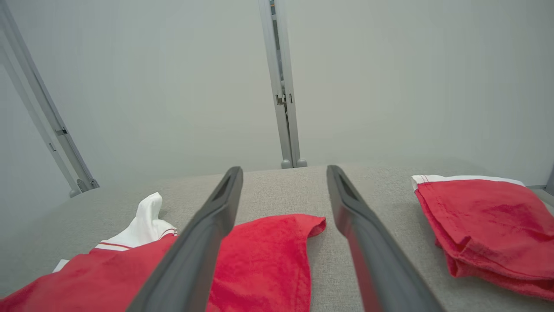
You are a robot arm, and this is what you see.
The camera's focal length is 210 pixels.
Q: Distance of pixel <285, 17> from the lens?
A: About 683 mm from the camera.
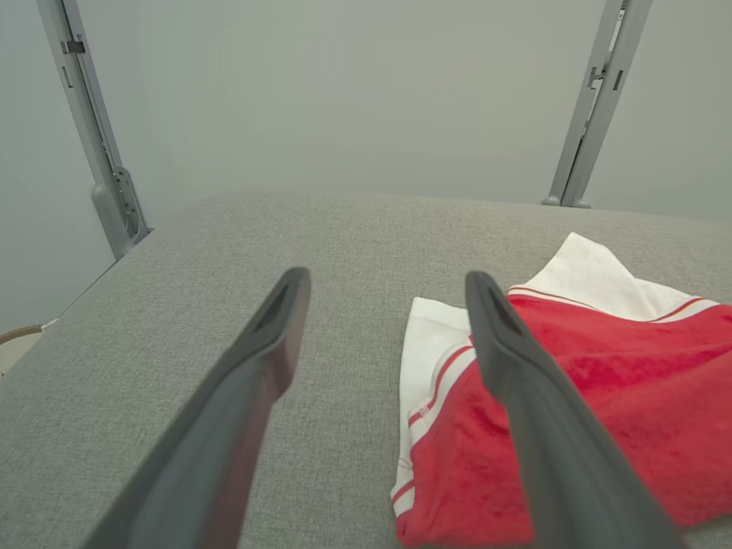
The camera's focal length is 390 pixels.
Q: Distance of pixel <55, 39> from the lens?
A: About 628 mm from the camera.
